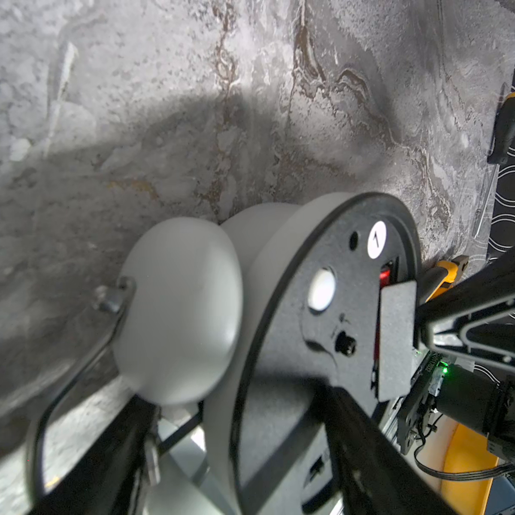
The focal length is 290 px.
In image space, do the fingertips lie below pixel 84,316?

Yes.

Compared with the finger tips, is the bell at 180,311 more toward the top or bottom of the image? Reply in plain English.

The bell at 180,311 is closer to the top edge than the finger tips.

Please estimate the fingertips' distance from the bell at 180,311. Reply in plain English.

Estimated at 0.048 m.

